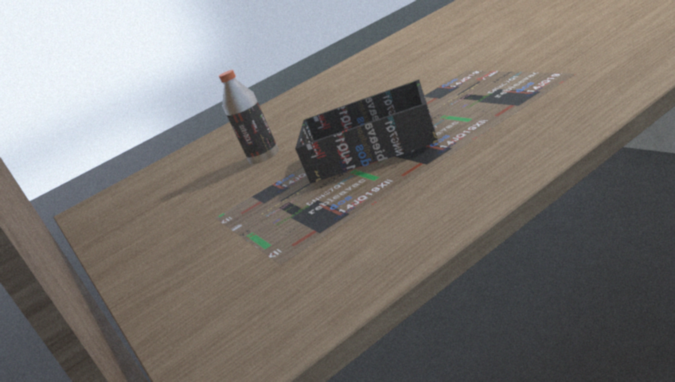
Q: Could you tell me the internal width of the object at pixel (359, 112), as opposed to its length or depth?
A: 13.0 cm
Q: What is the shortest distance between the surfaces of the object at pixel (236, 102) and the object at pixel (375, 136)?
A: 11.0 cm
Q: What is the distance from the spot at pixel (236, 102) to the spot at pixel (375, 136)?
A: 31.9 cm
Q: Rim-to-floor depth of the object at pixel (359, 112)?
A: 6.0 cm
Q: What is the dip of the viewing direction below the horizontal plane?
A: 23 deg
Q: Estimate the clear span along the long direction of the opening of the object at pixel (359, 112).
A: 20.5 cm
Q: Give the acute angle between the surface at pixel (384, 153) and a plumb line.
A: 0 deg
